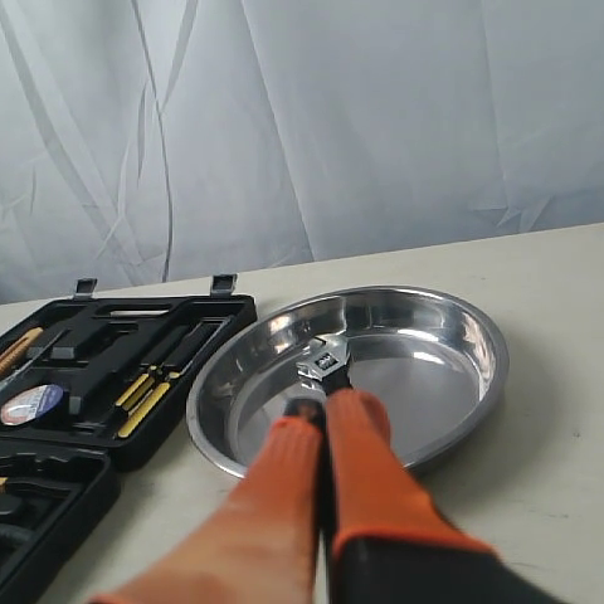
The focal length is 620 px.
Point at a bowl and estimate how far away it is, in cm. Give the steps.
Position in the image: (437, 359)
Endpoints: (193, 385), (507, 372)
Span in the image = sqrt((507 - 193)^2 + (385 - 372)^2) = 314 px
True span: about 23.7 cm
Distance = focal length * true span / span in the image = 620 * 23.7 / 314 = 46.8 cm
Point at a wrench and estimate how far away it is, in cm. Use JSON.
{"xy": [327, 360], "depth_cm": 53.3}
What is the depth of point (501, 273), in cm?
61.0
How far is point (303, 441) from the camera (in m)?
0.096
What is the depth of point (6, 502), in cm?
43.9
